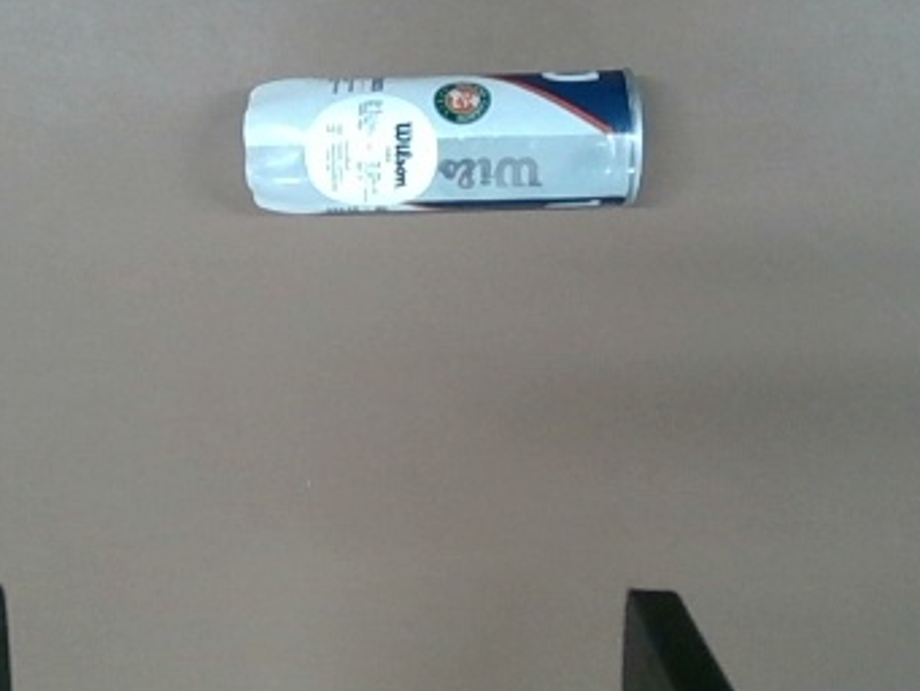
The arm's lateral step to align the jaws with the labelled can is 76 millimetres right.
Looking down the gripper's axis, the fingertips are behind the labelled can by 392 millimetres.
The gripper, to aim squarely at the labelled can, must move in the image up.
